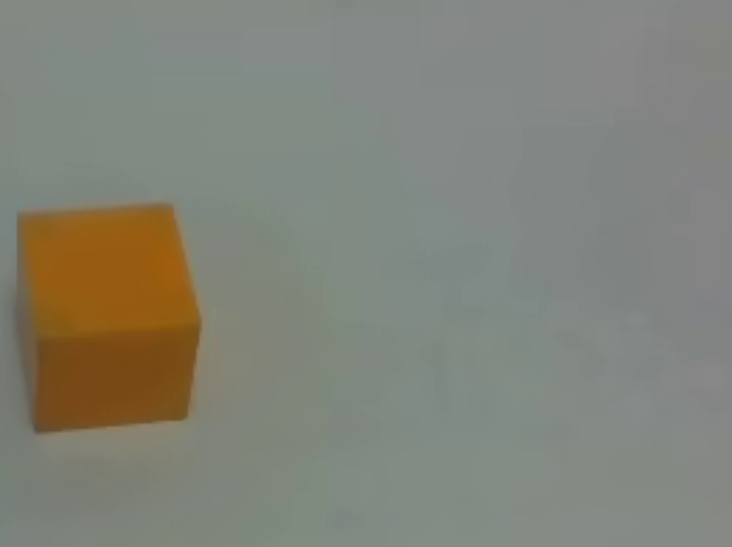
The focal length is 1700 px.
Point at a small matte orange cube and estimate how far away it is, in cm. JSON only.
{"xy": [110, 321], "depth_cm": 37.5}
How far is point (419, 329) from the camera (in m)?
0.439
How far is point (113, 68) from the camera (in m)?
0.496
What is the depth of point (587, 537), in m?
0.400
